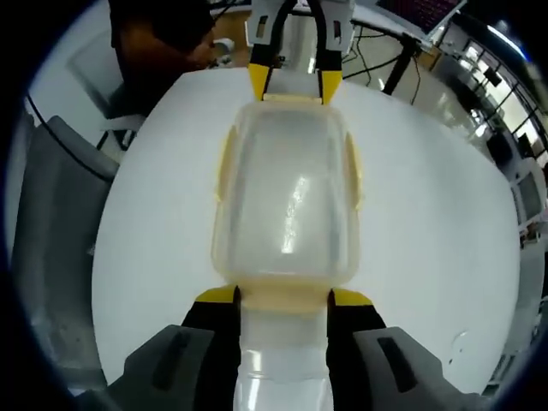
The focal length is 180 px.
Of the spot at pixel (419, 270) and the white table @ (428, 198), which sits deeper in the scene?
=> The white table @ (428, 198)
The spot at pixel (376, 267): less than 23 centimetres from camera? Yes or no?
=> Yes
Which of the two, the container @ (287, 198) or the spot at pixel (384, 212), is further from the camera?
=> The spot at pixel (384, 212)
